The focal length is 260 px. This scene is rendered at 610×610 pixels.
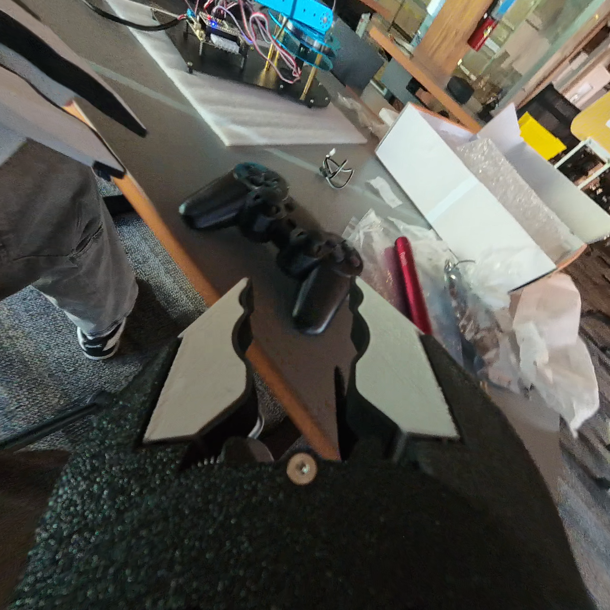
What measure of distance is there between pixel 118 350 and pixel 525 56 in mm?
6256

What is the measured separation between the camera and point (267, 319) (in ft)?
0.672

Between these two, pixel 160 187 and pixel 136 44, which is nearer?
pixel 160 187

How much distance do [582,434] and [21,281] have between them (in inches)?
102.29

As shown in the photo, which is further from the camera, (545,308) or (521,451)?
(545,308)

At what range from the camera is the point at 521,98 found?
15.808 feet

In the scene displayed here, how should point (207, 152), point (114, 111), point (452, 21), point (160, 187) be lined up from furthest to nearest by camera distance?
point (452, 21) > point (207, 152) > point (160, 187) > point (114, 111)

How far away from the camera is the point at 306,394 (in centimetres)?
18.7

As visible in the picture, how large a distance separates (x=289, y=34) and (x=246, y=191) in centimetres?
35.5

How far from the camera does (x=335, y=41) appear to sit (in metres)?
0.419

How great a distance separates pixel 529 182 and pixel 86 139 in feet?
3.330

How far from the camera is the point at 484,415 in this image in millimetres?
65

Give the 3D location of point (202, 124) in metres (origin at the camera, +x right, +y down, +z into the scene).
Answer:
(-0.117, -0.206, 0.292)

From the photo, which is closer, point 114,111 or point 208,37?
point 114,111

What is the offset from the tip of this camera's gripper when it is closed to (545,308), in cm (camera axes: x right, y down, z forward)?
(31.4, 2.0, 18.1)

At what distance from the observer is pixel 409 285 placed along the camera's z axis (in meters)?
0.291

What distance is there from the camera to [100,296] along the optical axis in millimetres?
589

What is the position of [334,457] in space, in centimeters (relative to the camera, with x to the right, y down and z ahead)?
(2.0, 10.6, 17.8)

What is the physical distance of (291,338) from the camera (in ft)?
0.673

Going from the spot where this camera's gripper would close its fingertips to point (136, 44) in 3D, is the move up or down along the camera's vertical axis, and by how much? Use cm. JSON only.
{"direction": "up", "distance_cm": 30.3}

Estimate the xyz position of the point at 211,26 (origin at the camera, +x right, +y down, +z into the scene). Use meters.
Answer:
(-0.123, -0.365, 0.335)

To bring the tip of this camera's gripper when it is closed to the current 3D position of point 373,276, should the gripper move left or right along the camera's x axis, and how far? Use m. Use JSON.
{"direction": "right", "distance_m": 0.078}

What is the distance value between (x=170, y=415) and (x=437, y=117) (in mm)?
615

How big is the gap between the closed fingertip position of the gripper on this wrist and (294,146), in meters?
0.294

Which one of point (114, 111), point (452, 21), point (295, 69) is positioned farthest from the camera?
point (452, 21)

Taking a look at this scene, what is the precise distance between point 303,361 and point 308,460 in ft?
0.479

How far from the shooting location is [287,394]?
0.613 feet
